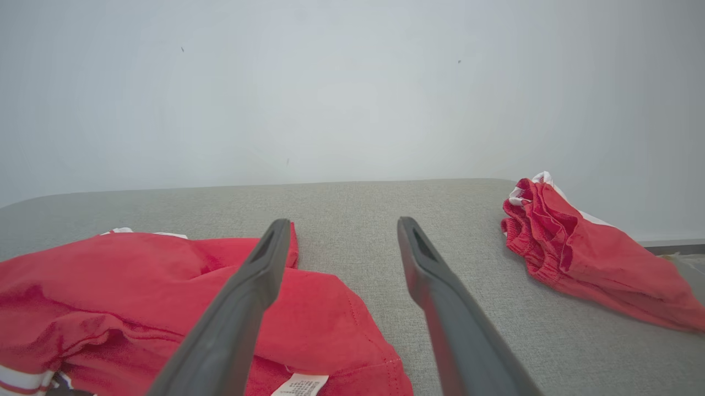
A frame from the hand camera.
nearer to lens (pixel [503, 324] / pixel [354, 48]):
Pixel [503, 324].
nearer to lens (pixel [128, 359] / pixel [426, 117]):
Pixel [128, 359].
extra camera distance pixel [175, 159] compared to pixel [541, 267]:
38.8 cm.
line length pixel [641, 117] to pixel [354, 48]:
66.6 cm.
